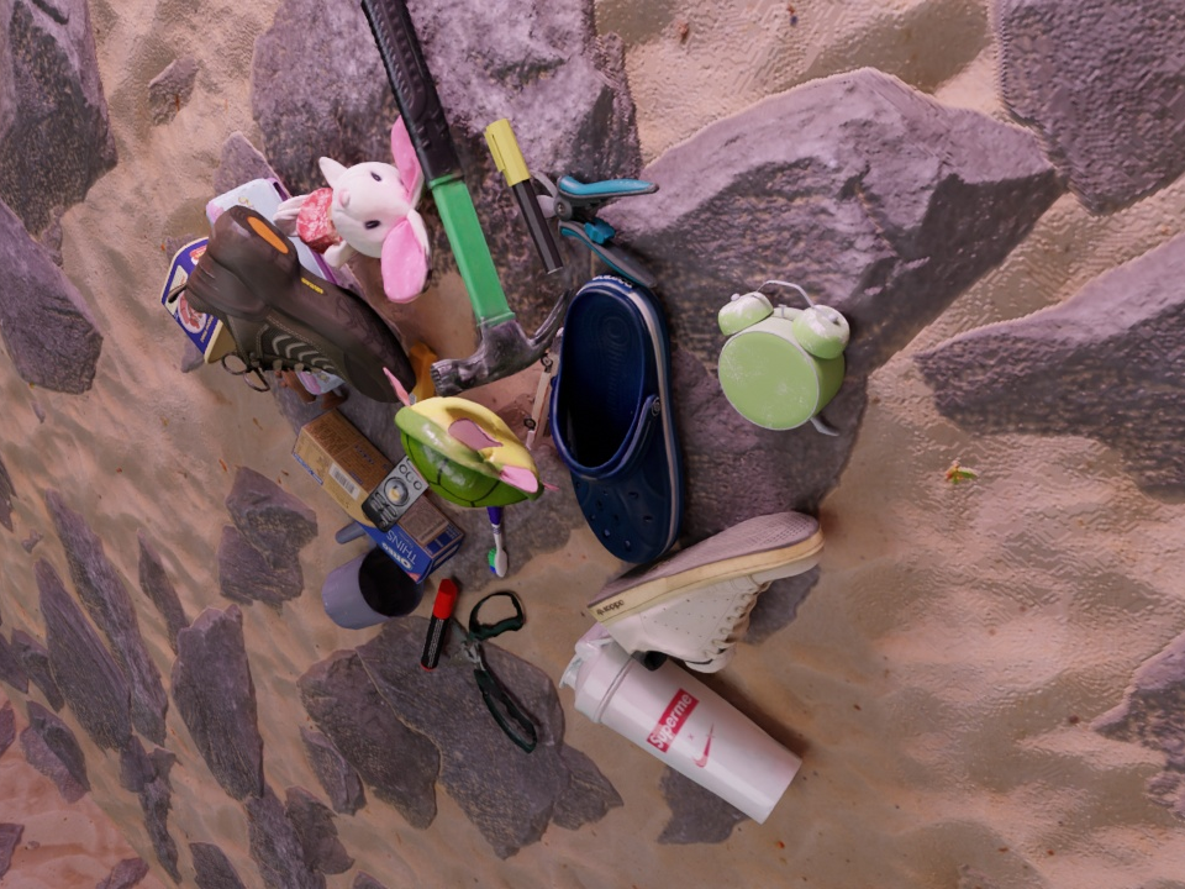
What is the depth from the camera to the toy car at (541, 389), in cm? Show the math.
Opposite edges: (561, 328), (526, 448)
Actual size across the view ≈ 10.8 cm
Size in the image = √((561 − 526)² + (448 − 328)²) = 125 px
Focal length ≈ 1130 px
Distance from the camera = focal length × actual size / size in the image = 1130 × 10.8 / 125 = 97.6 cm
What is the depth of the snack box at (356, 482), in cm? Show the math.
Opposite edges: (302, 428), (433, 572)
Actual size across the view ≈ 20.9 cm
Size in the image = √((433 − 302)² + (572 − 428)²) = 195 px
Distance from the camera = focal length × actual size / size in the image = 1130 × 20.9 / 195 = 121.1 cm
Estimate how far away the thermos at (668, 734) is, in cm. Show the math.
Opposite edges: (574, 654), (788, 786)
Actual size across the view ≈ 22.9 cm
Size in the image = √((788 − 574)² + (786 − 654)²) = 251 px
Distance from the camera = focal length × actual size / size in the image = 1130 × 22.9 / 251 = 103.1 cm
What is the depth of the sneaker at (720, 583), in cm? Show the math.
Opposite edges: (596, 622), (819, 524)
Actual size across the view ≈ 19.9 cm
Size in the image = √((819 − 596)² + (622 − 524)²) = 244 px
Distance from the camera = focal length × actual size / size in the image = 1130 × 19.9 / 244 = 92.2 cm
